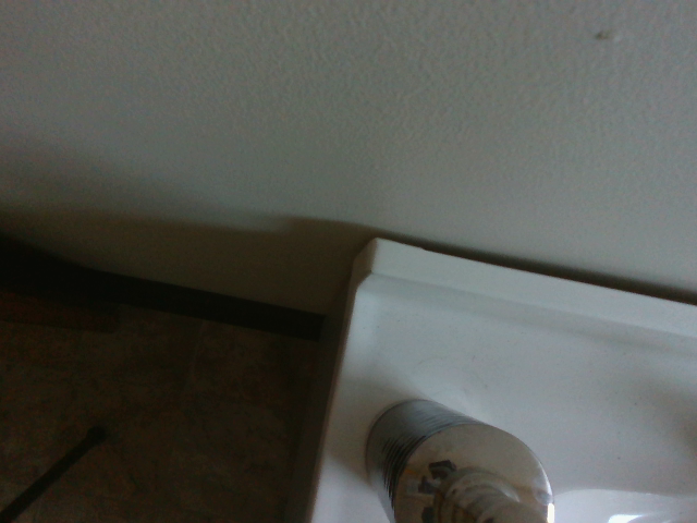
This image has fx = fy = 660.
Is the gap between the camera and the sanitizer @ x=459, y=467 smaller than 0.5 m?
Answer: yep
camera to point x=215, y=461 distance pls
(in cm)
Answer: The camera sees point x=215, y=461 at a depth of 119.4 cm.
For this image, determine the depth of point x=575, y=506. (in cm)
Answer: The camera is separated from point x=575, y=506 by 39.6 cm.
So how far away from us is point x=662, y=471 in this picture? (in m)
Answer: The distance between the lens and point x=662, y=471 is 0.403 m.
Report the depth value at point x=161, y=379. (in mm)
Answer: The distance between the lens and point x=161, y=379 is 1209 mm.
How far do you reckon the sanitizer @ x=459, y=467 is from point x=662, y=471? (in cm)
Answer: A string stretched from the sanitizer @ x=459, y=467 to point x=662, y=471 would measure 18.5 cm.
